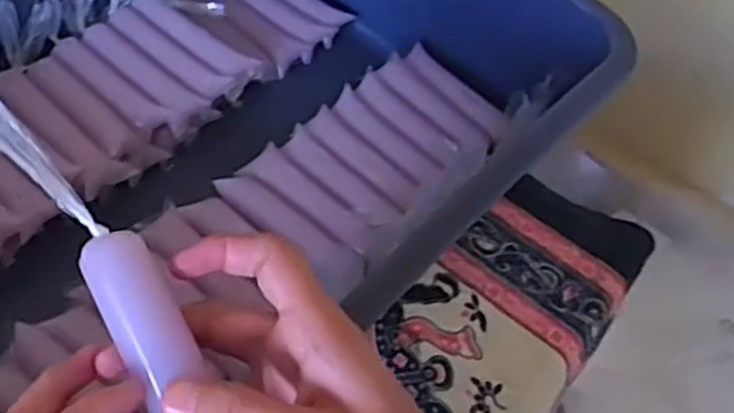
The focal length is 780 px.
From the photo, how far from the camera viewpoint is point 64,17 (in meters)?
0.534

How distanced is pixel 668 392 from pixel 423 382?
0.482m

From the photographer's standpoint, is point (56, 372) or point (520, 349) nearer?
point (56, 372)

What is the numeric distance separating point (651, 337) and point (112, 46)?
0.662m

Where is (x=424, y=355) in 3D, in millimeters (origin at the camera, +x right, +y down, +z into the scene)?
(32, 93, 519)

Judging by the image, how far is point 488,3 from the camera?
1.881 ft

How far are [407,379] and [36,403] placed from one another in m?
0.282

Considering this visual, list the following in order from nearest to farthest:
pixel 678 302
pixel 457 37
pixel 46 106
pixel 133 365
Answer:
pixel 133 365
pixel 46 106
pixel 457 37
pixel 678 302

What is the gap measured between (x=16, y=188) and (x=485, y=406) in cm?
32.9

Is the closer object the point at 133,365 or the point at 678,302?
the point at 133,365

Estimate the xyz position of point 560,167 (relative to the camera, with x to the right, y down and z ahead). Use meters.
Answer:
(0.225, -0.052, 0.981)

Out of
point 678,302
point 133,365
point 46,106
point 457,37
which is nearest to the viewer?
point 133,365

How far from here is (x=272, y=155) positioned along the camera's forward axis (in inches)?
20.98

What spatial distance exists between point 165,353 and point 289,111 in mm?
323

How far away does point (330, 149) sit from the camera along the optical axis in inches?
21.51

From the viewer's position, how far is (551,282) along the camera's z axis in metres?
0.567

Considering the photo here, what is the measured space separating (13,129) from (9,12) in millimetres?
254

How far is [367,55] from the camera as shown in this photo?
61.7 centimetres

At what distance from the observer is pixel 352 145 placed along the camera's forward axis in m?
0.550

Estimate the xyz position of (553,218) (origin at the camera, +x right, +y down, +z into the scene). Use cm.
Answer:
(13.1, 0.6, 59.9)

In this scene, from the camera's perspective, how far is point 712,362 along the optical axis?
912 mm

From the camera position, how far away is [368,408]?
0.863ft

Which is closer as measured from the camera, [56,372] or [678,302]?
[56,372]
